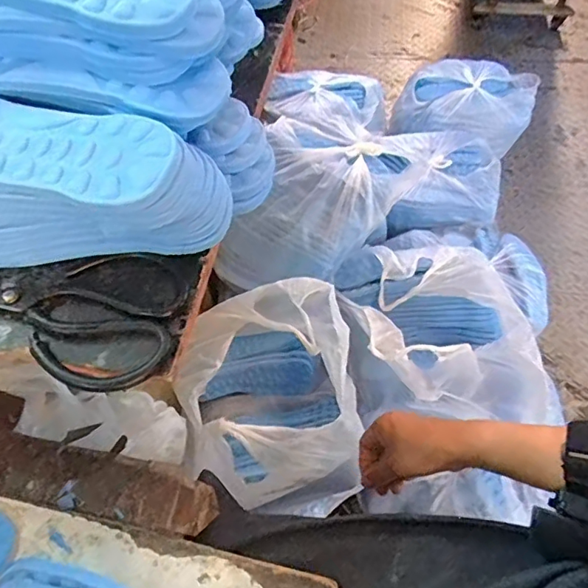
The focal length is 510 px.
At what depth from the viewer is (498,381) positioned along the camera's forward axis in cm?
79.9

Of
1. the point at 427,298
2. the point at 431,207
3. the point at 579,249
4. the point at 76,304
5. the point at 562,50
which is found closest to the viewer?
the point at 76,304

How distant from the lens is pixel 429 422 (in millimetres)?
462

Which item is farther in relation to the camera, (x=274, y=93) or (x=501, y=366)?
(x=274, y=93)

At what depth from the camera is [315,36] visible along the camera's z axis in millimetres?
1914

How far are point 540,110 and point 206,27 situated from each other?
1600 millimetres

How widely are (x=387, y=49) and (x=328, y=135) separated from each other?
102.5 cm

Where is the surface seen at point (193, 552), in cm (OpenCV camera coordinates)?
(-8.4, 21.4, 42.1)

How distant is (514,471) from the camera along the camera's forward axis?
42.3cm

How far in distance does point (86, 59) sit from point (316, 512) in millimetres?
781

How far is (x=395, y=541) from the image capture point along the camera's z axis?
1.378ft

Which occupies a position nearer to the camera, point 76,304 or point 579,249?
point 76,304

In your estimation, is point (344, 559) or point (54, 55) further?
point (344, 559)

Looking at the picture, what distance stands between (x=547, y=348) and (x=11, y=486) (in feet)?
3.676

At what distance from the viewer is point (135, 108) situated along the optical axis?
31.2 centimetres

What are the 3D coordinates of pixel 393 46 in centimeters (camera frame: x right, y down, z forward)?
(35.8, -89.0, 182.6)

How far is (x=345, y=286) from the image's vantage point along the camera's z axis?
2.990 feet

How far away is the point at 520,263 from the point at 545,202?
1.442ft

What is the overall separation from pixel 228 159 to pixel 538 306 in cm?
89.5

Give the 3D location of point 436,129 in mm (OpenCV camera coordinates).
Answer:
(377, -435, 1343)

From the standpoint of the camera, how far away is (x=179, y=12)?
11.32 inches

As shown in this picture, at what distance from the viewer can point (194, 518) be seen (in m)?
0.456

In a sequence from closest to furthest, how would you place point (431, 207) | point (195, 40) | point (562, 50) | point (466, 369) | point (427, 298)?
point (195, 40) < point (466, 369) < point (427, 298) < point (431, 207) < point (562, 50)
